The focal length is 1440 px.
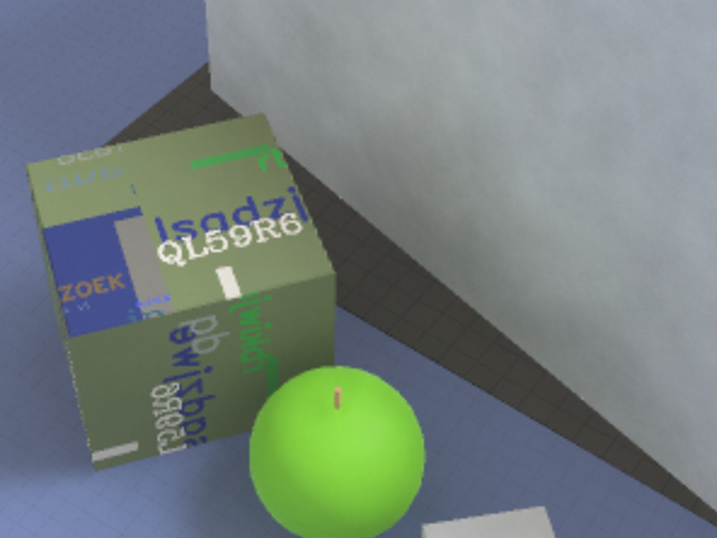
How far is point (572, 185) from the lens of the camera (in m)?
0.542

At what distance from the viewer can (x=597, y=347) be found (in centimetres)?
58.4

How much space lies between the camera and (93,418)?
21.85 inches

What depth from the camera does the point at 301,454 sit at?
0.525 meters

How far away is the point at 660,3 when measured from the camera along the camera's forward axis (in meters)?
0.458

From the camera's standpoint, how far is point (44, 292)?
2.117ft

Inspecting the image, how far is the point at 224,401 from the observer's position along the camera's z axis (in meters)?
0.575

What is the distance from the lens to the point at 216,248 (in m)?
0.546
